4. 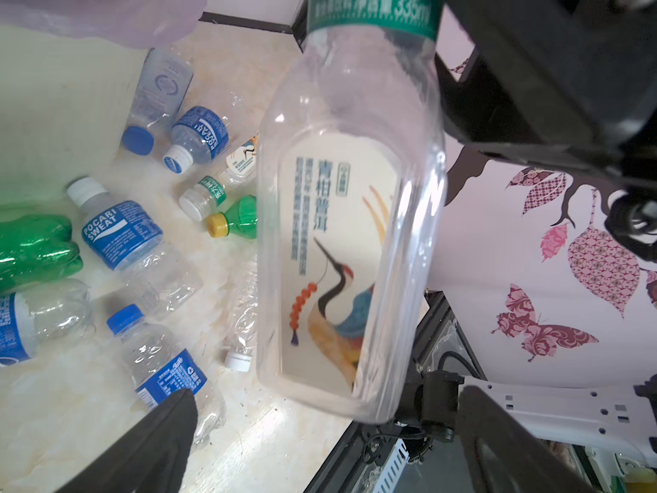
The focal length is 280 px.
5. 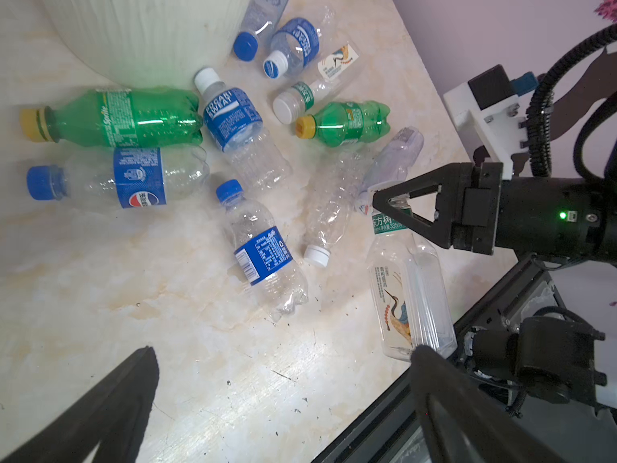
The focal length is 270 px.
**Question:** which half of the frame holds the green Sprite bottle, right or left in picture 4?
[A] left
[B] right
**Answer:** [A]

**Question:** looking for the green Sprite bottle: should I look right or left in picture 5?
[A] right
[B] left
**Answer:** [B]

